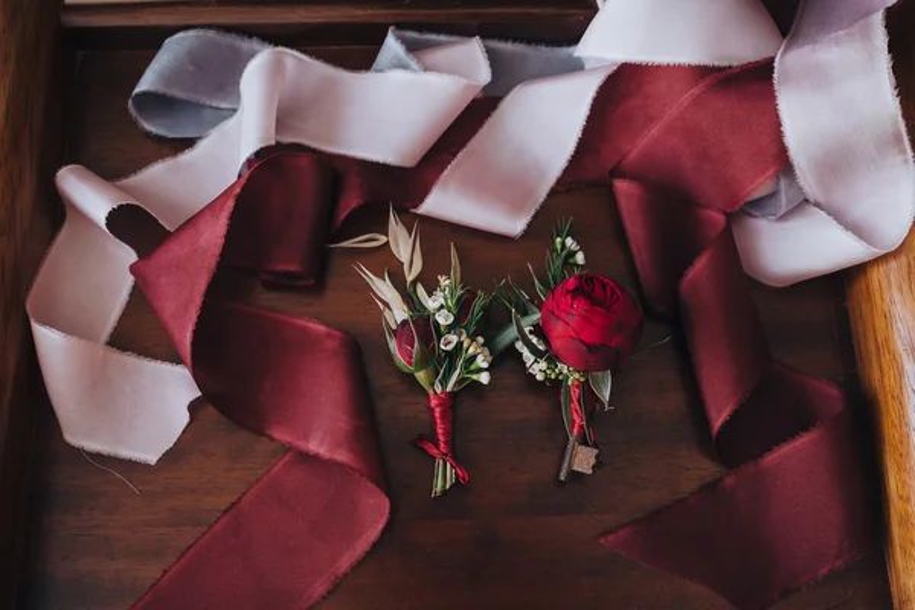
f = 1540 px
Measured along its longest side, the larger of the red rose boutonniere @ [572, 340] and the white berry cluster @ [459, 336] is the red rose boutonniere.
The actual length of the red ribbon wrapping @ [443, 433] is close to 0.043 metres.
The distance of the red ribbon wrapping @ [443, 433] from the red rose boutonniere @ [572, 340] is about 0.089 metres.
